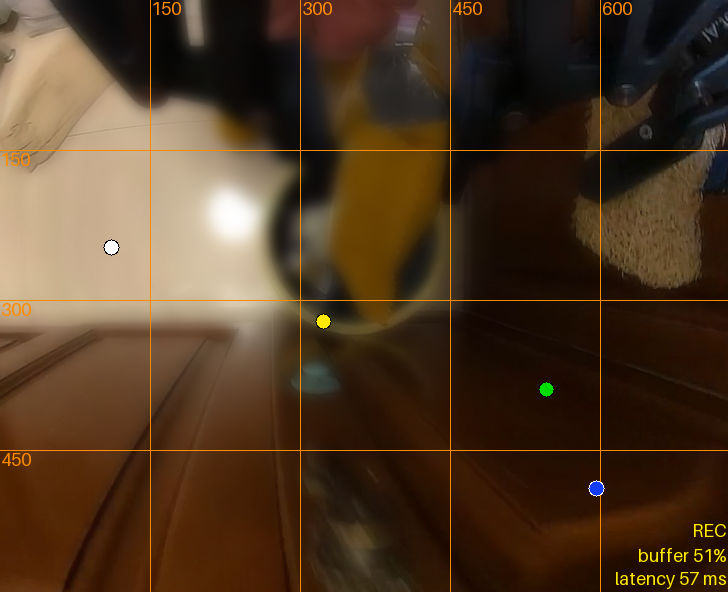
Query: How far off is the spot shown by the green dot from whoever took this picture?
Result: The camera is 0.294 m from the spot shown by the green dot.
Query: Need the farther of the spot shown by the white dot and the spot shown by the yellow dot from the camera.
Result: The spot shown by the white dot, it's more distant.
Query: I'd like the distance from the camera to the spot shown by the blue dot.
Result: It's 0.141 m away.
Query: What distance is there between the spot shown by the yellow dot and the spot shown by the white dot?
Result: About 0.459 m apart.
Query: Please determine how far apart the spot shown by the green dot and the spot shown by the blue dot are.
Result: Close to 0.160 m.
